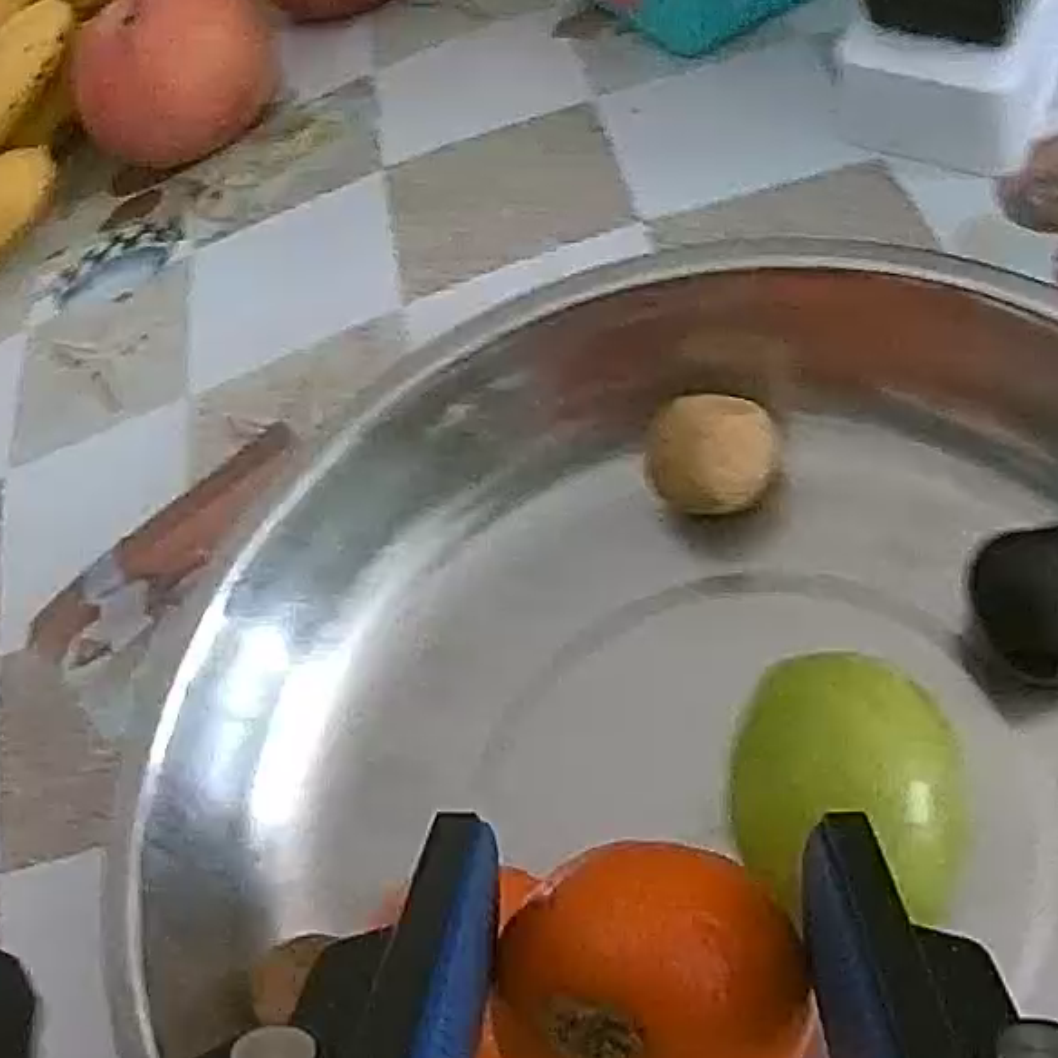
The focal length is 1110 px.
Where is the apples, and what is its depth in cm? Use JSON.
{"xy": [174, 62], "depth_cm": 30.8}
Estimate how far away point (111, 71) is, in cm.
30.9
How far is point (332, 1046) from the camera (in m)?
0.082
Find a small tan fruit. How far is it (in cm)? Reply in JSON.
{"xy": [714, 453], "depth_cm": 21.7}
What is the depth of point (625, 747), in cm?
21.3
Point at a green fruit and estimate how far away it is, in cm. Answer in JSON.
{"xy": [845, 772], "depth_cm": 16.5}
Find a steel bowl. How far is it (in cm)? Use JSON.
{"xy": [281, 584], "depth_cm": 22.0}
